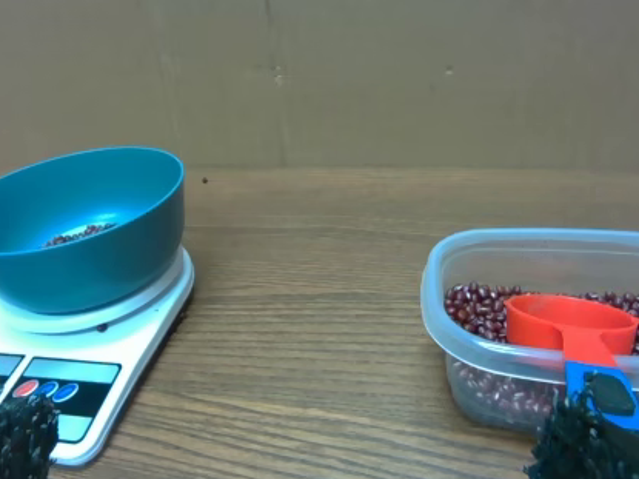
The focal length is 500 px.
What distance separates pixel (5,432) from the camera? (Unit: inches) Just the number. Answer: 3
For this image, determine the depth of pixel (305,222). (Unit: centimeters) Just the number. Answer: 51
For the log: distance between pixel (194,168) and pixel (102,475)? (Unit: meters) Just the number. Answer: 0.45
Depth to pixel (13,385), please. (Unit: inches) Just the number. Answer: 12
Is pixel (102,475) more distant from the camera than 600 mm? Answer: no
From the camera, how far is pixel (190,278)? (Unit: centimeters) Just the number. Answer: 40
